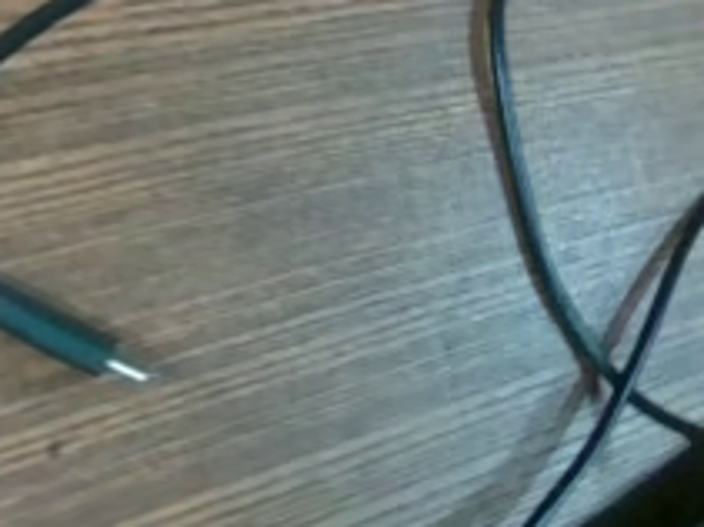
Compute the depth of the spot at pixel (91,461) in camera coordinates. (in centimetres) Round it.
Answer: 19 cm
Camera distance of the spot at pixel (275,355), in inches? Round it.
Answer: 8 in
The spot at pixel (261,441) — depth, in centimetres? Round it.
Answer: 20 cm
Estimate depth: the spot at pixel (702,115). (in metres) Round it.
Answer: 0.26 m
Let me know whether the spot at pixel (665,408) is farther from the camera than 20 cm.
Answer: yep
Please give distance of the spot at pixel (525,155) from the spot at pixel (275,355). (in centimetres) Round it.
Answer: 7 cm
